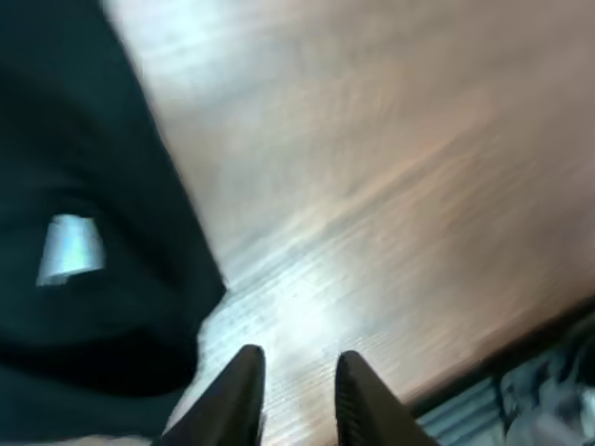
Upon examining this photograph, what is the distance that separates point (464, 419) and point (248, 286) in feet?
0.775

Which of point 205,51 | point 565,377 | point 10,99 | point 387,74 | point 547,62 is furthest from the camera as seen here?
point 565,377

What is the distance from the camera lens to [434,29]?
0.881 ft

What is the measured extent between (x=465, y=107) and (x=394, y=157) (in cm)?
6.6

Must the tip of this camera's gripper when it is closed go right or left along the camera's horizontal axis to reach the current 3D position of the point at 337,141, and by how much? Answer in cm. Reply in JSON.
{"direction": "right", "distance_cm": 2.7}

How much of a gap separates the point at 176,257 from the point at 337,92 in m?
0.146

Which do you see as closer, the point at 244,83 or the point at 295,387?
the point at 244,83

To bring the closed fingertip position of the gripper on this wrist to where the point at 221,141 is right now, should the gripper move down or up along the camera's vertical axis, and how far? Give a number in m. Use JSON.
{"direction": "up", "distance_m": 0.084}

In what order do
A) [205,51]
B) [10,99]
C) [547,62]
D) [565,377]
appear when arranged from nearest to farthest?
[10,99] < [205,51] < [547,62] < [565,377]

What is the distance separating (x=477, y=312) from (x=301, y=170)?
0.207 meters

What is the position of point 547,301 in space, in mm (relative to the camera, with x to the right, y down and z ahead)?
(232, 73, 368)

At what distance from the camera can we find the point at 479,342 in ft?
1.172

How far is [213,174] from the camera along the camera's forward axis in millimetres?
253

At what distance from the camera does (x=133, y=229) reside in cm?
22.6

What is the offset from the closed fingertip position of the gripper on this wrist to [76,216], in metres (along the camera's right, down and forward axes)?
(-0.115, -0.037, 0.114)

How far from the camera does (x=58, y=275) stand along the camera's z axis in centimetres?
20.9

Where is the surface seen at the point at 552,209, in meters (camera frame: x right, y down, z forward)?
(0.219, -0.011, 0.341)

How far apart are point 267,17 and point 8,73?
5.46 inches

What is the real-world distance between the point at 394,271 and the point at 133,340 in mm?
190

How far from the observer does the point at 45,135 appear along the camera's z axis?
0.666 feet

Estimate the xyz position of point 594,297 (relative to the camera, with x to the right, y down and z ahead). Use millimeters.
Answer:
(290, 73, 386)

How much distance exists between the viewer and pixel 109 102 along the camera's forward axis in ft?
0.699

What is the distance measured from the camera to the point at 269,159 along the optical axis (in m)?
0.260

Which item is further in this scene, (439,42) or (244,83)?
(439,42)

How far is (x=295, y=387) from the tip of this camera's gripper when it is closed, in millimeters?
238

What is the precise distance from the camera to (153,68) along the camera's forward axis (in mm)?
228
